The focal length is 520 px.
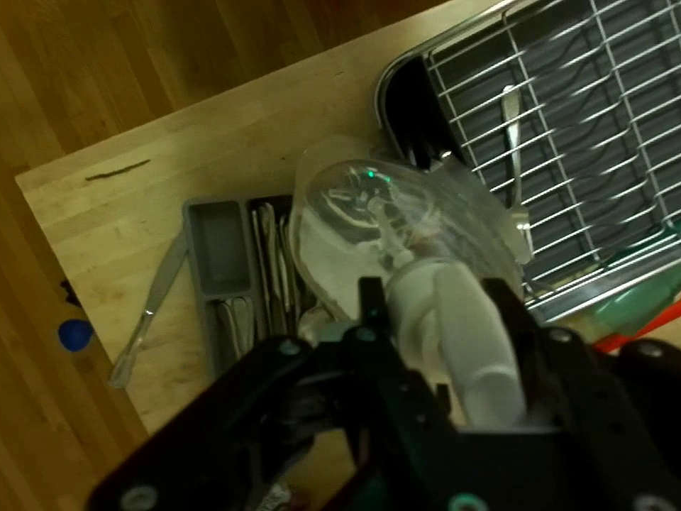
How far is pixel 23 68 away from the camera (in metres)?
1.448

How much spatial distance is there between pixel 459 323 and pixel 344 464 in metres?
0.667

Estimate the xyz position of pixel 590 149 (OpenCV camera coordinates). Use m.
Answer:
(0.282, -0.120, 0.592)

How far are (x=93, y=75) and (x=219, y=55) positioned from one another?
1.177 feet

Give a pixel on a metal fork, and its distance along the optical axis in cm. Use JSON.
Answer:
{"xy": [513, 141], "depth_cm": 58.4}

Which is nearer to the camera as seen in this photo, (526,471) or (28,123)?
(526,471)

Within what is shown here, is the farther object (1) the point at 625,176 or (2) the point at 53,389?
(2) the point at 53,389

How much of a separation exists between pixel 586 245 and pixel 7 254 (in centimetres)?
162.9

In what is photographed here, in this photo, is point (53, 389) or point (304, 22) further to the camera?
point (53, 389)

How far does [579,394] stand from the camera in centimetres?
9.7

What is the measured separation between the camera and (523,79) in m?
0.569

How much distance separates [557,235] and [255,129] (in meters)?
0.379

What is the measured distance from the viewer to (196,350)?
68.9 cm

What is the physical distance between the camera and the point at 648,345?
121 millimetres

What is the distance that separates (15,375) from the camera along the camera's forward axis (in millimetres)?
1683

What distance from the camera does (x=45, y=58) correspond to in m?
1.442

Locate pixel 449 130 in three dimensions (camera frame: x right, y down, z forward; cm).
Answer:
(9.9, -11.4, 47.6)

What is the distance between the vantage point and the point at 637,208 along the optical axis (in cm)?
61.0
